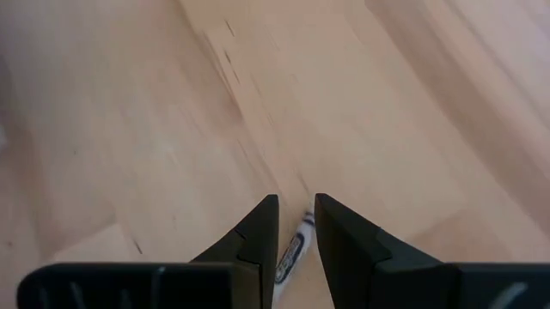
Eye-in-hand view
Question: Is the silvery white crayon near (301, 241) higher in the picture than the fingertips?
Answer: No.

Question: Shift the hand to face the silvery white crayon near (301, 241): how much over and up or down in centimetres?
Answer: Adjust 0.4cm right and 4.3cm down.

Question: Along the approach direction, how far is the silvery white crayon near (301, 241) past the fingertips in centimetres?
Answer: The silvery white crayon near (301, 241) is 3.2cm ahead.

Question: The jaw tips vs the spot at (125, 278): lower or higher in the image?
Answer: In the image, the jaw tips appear higher than the spot at (125, 278).

